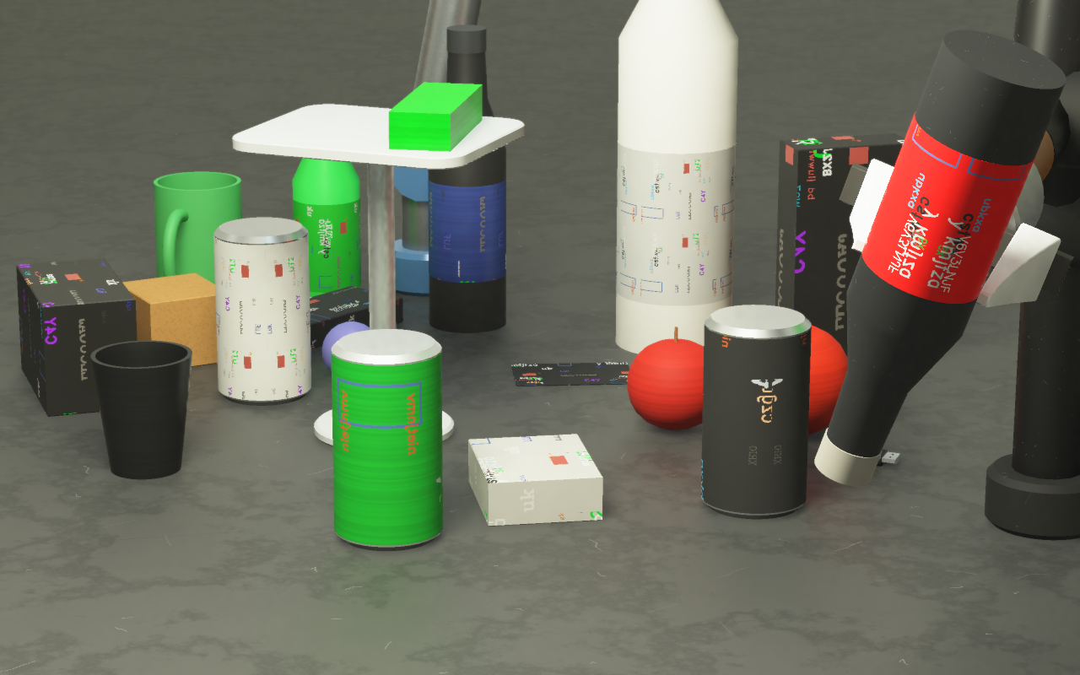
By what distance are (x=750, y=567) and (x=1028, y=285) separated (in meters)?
0.325

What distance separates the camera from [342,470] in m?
1.638

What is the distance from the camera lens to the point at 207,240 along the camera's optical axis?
2.124 meters

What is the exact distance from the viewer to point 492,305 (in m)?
2.106

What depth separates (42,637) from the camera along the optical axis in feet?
4.955

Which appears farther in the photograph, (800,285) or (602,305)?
(602,305)

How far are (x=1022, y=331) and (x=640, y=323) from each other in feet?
1.451

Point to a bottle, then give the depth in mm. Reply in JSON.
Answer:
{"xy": [468, 215], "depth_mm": 2079}

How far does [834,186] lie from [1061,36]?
1.342ft

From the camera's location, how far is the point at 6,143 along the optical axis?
2.782 meters

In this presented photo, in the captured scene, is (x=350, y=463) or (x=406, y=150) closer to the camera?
(x=350, y=463)

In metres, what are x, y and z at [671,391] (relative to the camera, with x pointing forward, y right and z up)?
(1.840, 0.088, -0.037)

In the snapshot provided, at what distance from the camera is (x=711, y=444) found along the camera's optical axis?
1.698 m

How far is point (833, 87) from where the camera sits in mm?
3088

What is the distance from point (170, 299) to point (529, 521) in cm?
43.0

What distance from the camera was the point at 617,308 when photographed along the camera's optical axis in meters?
2.069

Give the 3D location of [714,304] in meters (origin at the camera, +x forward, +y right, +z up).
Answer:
(2.041, 0.130, 0.025)

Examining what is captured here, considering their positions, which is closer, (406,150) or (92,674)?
(92,674)
